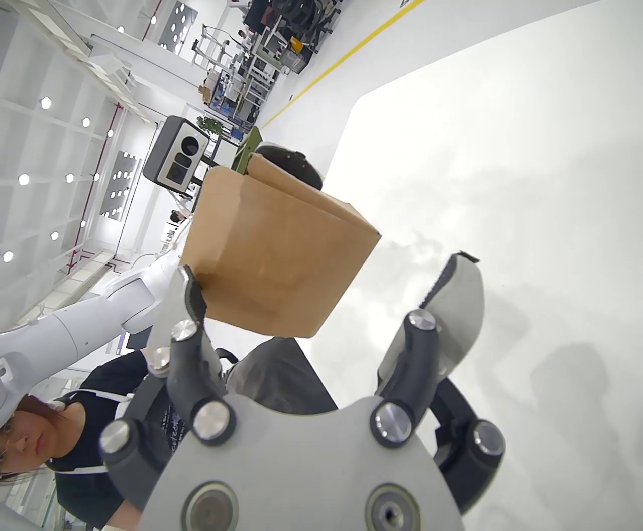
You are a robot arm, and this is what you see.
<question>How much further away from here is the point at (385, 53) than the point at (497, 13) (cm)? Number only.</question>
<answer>82.2</answer>
